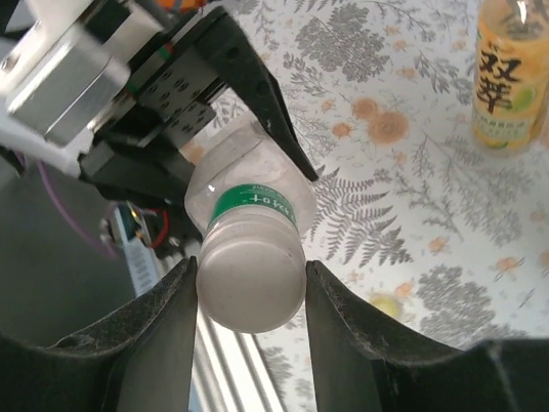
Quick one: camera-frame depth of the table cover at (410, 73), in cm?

approximately 50.3 centimetres

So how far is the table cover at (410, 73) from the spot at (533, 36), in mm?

approximately 229 millimetres

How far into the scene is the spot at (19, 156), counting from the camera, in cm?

approximately 74.2 centimetres

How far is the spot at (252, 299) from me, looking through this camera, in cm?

approximately 13.2 centimetres

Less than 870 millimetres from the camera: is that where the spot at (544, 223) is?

yes

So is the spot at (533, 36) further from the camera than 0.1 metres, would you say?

yes

